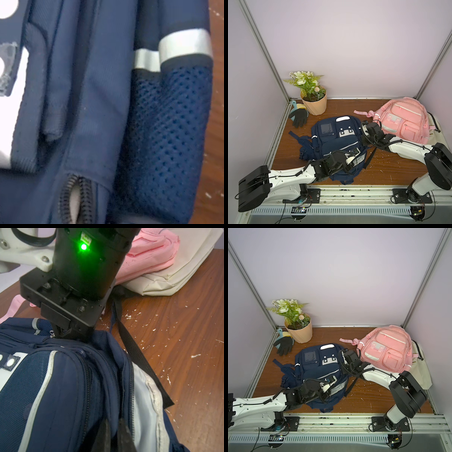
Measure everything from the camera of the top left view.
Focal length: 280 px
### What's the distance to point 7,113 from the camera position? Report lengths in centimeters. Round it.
11 centimeters

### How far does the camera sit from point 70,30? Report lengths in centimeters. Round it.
13 centimeters

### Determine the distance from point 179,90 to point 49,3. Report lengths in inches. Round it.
3 inches

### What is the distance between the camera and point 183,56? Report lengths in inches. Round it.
5 inches

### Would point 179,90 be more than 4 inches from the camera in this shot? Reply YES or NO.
YES

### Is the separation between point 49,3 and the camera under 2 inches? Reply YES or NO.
NO

